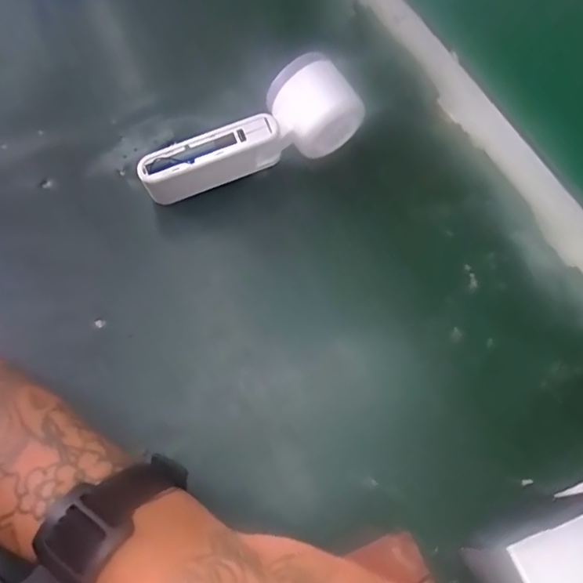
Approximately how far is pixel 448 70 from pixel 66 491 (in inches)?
15.89

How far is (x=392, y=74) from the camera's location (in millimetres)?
423

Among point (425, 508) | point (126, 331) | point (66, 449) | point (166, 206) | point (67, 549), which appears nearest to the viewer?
point (67, 549)

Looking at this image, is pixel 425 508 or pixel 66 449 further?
pixel 425 508

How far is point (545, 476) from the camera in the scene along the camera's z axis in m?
0.30

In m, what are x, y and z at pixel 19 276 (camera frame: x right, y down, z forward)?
(-0.192, -0.011, 0.366)

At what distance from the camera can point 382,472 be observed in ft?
1.01

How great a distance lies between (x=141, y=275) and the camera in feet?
1.20

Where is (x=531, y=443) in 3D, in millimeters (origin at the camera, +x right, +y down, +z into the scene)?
(144, 91, 310)

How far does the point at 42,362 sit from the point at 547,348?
32.3 centimetres

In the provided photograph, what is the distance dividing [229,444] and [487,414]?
15.9 centimetres

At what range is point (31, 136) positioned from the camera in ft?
1.27

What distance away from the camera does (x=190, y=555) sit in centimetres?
21.7

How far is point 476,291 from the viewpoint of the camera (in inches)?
13.91

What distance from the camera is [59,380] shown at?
32.3cm

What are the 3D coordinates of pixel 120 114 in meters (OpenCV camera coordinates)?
(-0.134, -0.139, 0.407)

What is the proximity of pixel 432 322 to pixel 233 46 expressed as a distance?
2.063 feet

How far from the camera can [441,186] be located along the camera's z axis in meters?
0.39

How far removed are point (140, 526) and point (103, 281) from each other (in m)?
0.19

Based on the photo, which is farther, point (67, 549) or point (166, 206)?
point (166, 206)

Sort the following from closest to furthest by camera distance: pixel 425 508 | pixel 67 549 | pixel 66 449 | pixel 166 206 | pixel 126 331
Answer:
1. pixel 67 549
2. pixel 66 449
3. pixel 425 508
4. pixel 126 331
5. pixel 166 206

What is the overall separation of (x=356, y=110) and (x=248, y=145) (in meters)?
0.08

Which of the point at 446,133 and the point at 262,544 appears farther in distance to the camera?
the point at 446,133
